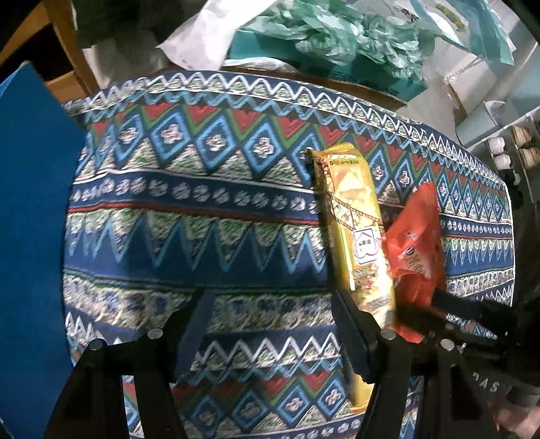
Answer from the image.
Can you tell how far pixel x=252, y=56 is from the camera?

~0.234m

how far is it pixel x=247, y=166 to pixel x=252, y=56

~0.196m

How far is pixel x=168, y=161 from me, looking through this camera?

~0.138m

